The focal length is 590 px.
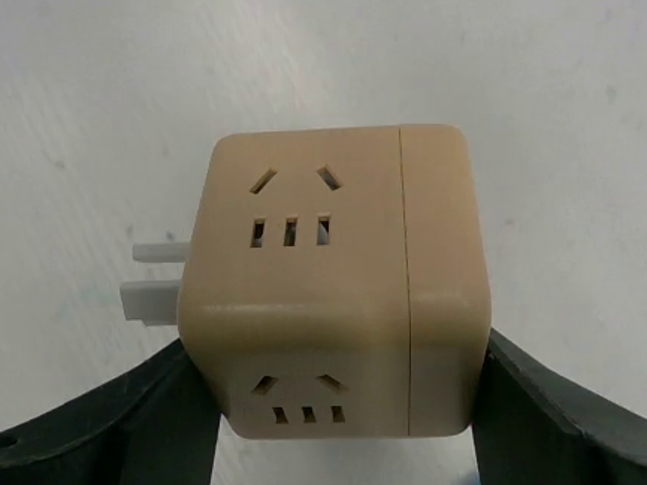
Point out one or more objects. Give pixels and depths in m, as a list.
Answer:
- beige cube socket [332,293]: 0.099 m

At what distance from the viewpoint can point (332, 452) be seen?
0.231 meters

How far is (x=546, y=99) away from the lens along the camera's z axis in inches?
9.82

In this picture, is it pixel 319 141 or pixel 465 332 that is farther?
pixel 319 141

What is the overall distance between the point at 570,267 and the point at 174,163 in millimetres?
169

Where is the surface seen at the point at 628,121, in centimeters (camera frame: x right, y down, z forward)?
(13.2, -5.3, 25.0)

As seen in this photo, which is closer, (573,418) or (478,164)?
(573,418)

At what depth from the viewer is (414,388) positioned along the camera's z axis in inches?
4.46

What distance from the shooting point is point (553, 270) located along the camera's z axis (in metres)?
0.242

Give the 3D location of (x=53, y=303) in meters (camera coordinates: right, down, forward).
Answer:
(-0.106, 0.024, 0.233)

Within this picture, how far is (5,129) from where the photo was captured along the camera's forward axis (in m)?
0.239

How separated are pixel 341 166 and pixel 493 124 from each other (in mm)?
149

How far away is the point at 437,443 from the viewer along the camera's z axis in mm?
233

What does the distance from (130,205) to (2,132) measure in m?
0.058

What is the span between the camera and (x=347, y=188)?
0.115 m

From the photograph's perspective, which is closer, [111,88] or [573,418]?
[573,418]

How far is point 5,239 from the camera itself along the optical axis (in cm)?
23.5

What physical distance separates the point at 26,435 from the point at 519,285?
202 mm
